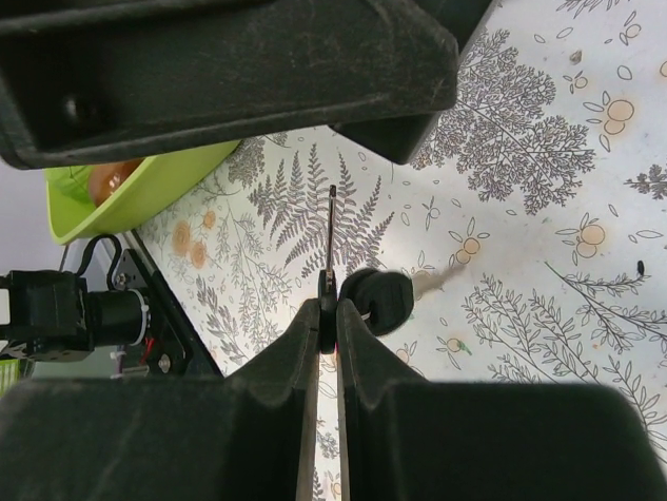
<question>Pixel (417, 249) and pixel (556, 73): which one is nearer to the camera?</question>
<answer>Pixel (556, 73).</answer>
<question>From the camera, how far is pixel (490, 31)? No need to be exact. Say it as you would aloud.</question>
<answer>Twenty-four centimetres.</answer>
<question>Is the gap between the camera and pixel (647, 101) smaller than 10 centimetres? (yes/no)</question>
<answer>No.</answer>
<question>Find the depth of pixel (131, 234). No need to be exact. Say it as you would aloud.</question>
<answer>Fifty-four centimetres.</answer>
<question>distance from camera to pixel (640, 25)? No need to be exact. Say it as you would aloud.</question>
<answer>Nineteen centimetres.</answer>
